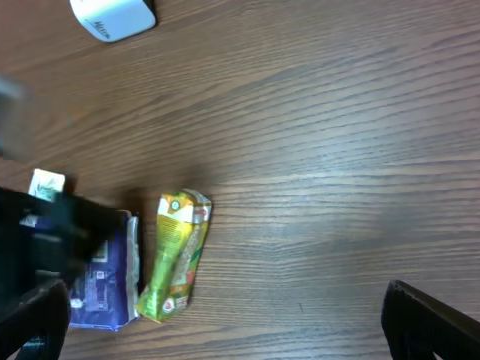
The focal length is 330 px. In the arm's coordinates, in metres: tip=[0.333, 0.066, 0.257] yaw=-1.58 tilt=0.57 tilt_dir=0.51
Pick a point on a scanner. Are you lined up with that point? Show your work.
Scanner: at (111, 15)
Where the gripper would land: (299, 225)
Error right in the image ≈ -0.220 m
Error up in the image ≈ 0.252 m
Image right, in the arm's axes = (cos(yaw), sin(yaw)) = (cos(-1.58), sin(-1.58)) = (-0.009, -1.000)
Image up, in the arm's axes = (-sin(yaw), cos(yaw)) = (1.000, -0.009)
Move = error right × image right + error up × image up = -0.220 × (-0.009, -1.000) + 0.252 × (1.000, -0.009) = (0.254, 0.218) m
Target = tip + move = (0.333, 0.066) + (0.254, 0.218) = (0.587, 0.284) m
Distance to move = √(0.254² + 0.218²) = 0.335 m
Lined up (within 0.02 m)? 0.335 ≥ 0.02, so no
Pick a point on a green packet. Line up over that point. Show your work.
Green packet: at (174, 254)
Where the gripper would land: (299, 225)
Error right in the image ≈ -0.123 m
Error up in the image ≈ -0.029 m
Image right, in the arm's axes = (cos(yaw), sin(yaw)) = (cos(-1.58), sin(-1.58)) = (-0.009, -1.000)
Image up, in the arm's axes = (-sin(yaw), cos(yaw)) = (1.000, -0.009)
Move = error right × image right + error up × image up = -0.123 × (-0.009, -1.000) + (-0.029) × (1.000, -0.009) = (-0.028, 0.123) m
Target = tip + move = (0.333, 0.066) + (-0.028, 0.123) = (0.305, 0.189) m
Distance to move = √((-0.028)² + 0.123²) = 0.126 m
Lined up to begin with (within 0.02 m)? 0.126 ≥ 0.02, so no
